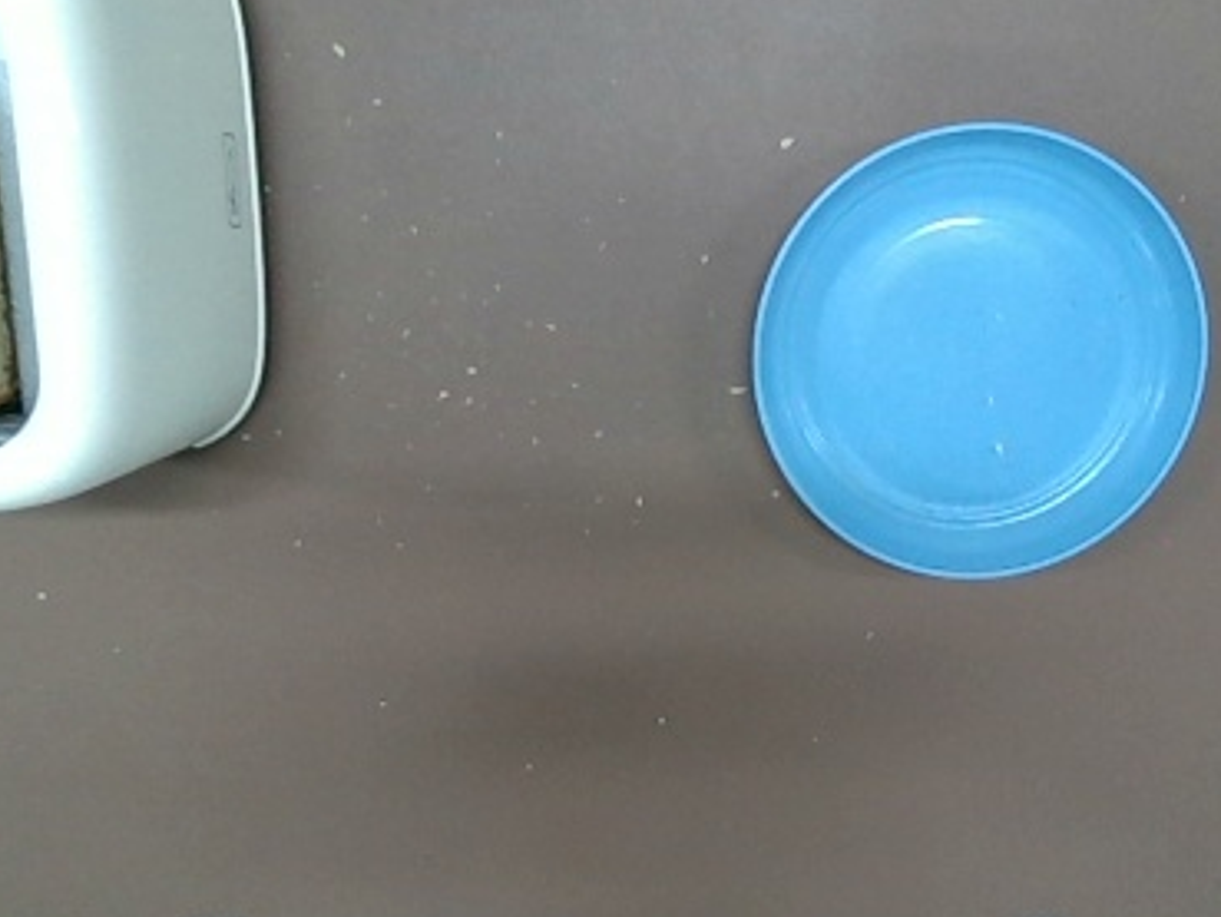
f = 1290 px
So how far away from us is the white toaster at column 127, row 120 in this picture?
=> 42.7 centimeters
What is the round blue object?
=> A plate.
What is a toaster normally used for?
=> It is used for browning slices of bread with heat.
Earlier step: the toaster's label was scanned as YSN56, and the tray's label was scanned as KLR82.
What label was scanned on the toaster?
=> The toaster's label was scanned as YSN56.
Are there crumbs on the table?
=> Yes, many small crumbs.
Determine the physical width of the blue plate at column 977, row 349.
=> 19.9 centimeters
